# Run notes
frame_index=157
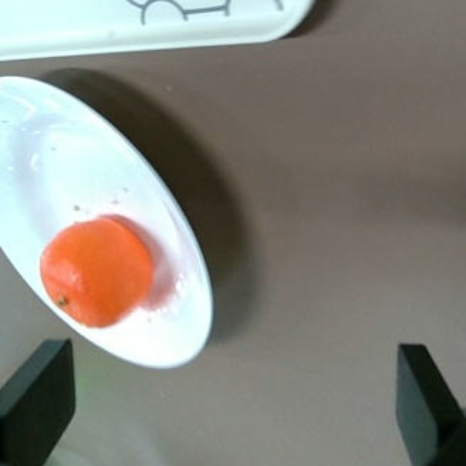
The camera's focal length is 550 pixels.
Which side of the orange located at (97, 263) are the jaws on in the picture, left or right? Right
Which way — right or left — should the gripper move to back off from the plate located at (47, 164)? Right
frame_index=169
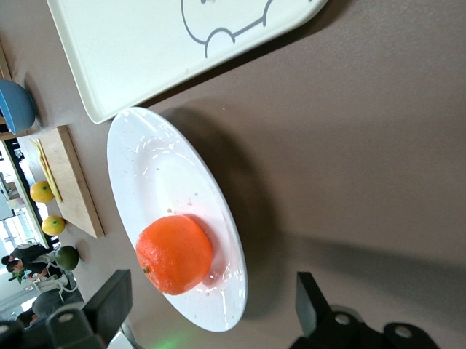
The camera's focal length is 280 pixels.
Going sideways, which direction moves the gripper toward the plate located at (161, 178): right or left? Left
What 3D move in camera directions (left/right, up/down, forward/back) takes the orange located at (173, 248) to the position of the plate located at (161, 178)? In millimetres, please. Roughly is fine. Left: 27 millimetres / up: 61 millimetres / forward: 62 millimetres
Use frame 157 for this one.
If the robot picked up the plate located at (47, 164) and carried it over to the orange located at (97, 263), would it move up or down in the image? Down
